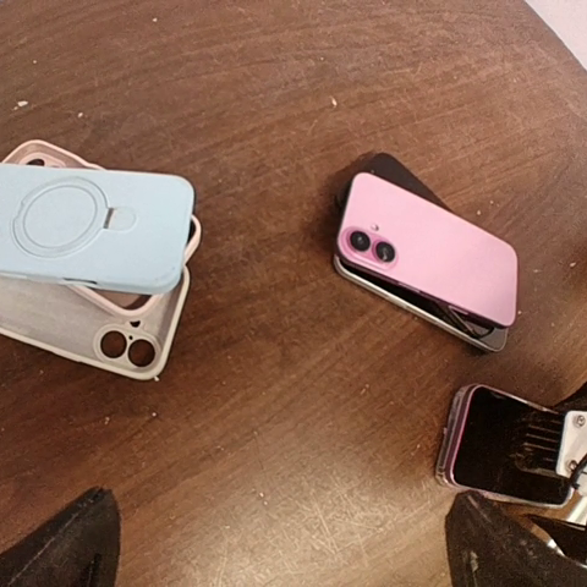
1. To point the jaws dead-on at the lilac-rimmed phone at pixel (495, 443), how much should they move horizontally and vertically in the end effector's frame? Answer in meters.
Right 0.148 meters, down 0.104 meters
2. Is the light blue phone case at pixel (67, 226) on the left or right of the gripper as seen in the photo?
Left
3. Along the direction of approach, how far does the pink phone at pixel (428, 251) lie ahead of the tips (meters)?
0.192 meters
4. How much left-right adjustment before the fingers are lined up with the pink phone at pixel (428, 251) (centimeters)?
Right 9.6 centimeters
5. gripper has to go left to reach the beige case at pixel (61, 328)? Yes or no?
Yes
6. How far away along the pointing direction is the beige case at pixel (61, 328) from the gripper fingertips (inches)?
5.2 inches
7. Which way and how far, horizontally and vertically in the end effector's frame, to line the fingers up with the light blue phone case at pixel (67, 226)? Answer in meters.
Left 0.119 meters, up 0.043 meters
